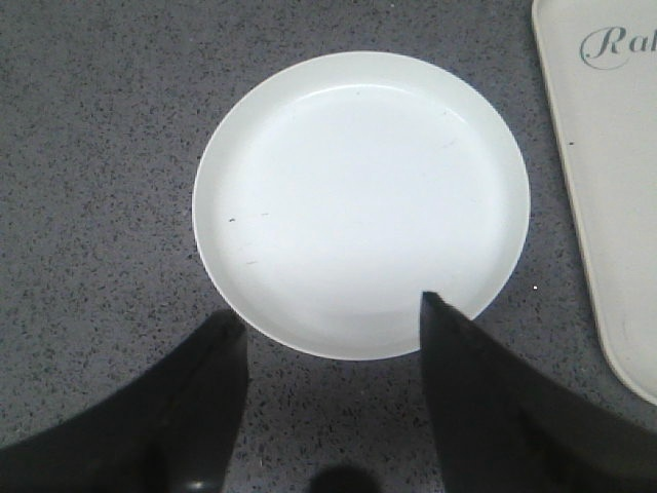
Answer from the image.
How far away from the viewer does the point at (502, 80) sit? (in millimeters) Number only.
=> 320
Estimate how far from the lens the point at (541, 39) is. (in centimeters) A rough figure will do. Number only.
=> 31
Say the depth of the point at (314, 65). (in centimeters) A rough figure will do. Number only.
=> 32
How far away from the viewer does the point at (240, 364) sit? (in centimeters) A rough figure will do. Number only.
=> 12
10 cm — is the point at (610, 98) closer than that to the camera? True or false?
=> False
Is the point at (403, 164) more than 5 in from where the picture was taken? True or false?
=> True
